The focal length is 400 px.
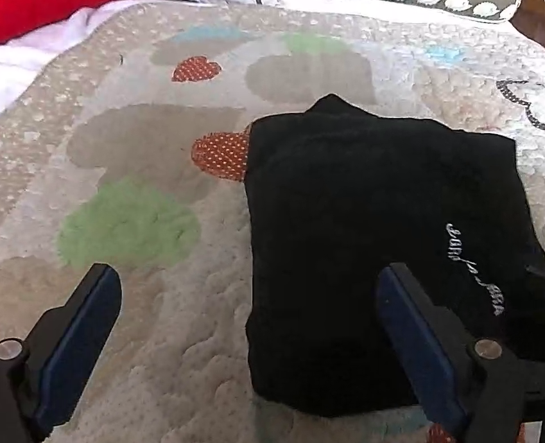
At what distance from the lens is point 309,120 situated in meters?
0.26

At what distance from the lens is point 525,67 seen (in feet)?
1.35

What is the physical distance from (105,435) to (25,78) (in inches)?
15.51

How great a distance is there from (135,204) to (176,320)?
0.10m

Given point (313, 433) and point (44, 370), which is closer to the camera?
point (44, 370)

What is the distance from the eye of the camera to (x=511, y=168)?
22.7 cm

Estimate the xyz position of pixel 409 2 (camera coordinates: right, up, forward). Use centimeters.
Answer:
(21.9, 32.9, 51.7)

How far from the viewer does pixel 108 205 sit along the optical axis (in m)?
0.26

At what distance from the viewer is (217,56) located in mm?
377

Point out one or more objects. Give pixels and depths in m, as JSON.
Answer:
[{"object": "quilted bed", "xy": [153, 358], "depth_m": 0.191}]

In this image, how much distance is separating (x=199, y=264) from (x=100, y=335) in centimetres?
13.5

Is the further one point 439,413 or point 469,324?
point 469,324

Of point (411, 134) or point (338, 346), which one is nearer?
point (338, 346)

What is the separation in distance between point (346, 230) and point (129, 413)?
0.14 meters

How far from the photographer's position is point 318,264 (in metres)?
0.17

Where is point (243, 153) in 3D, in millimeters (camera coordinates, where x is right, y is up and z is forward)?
(-22, 52, 298)

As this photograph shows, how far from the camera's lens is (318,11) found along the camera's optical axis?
508 mm

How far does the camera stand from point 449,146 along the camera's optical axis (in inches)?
9.11
